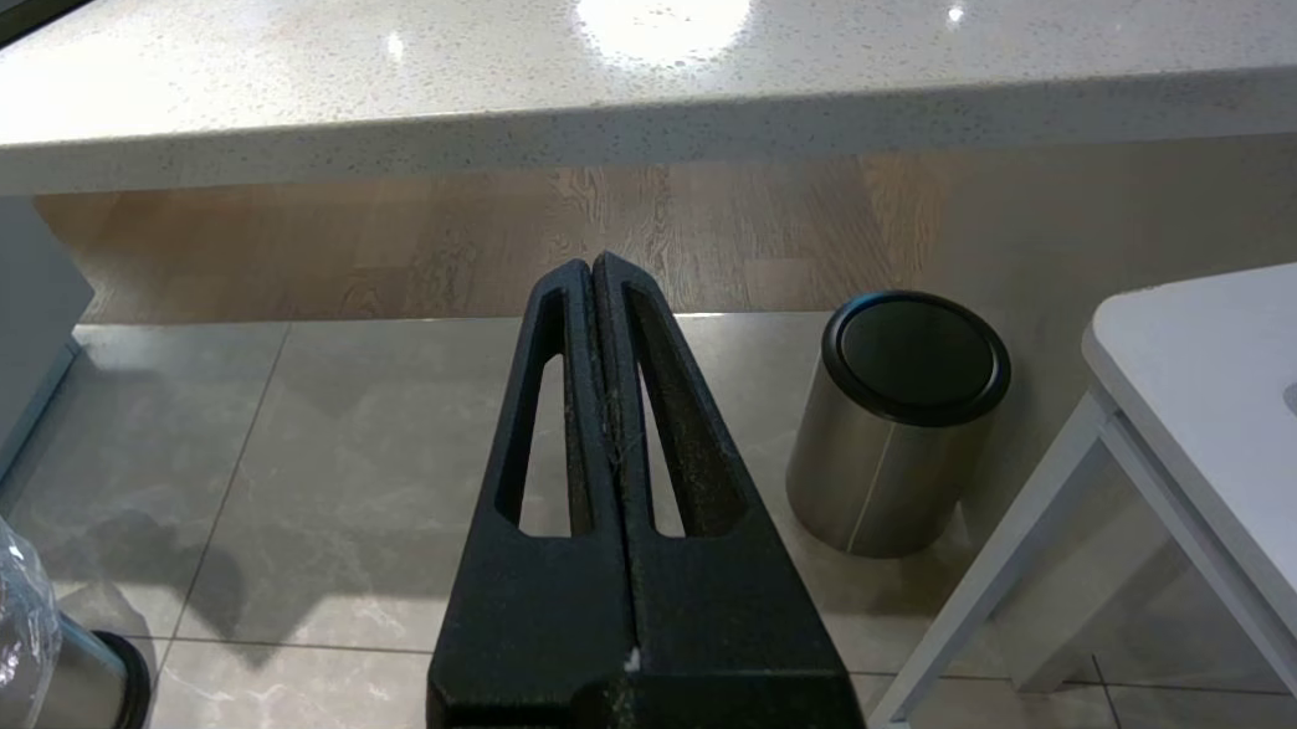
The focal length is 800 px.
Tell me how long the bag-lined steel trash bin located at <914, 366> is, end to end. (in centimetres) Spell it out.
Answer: thirty-five centimetres
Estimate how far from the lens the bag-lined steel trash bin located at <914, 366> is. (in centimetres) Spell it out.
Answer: ninety-one centimetres
